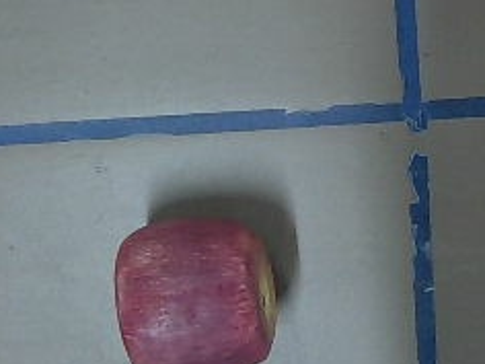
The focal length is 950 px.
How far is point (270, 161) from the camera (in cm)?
48.0
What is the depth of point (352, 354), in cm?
49.3
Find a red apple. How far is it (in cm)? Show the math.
Location: (194, 278)
Edge pixels: (118, 308), (274, 294)
Apparent span = √((274 - 118)² + (308 - 294)²) = 157 px
Physical span ≈ 7.1 cm
Depth = focal length · physical span / apparent span = 950 · 7.1 / 157 = 43.0 cm
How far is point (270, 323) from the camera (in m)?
0.444
